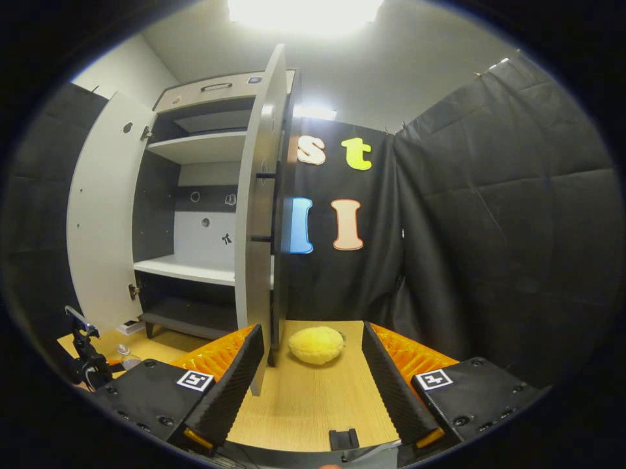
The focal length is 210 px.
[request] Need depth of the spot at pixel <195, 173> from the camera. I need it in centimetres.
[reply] Approximately 77.5 centimetres.
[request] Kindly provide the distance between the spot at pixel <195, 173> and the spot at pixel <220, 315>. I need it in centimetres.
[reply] Approximately 67.4 centimetres.
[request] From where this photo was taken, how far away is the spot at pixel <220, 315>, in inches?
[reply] Approximately 23.9 inches.
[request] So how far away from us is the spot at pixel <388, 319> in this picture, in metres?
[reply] Approximately 0.993 metres.
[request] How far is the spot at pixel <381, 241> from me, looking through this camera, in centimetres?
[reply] Approximately 106.4 centimetres.
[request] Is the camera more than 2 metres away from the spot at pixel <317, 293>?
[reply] No.
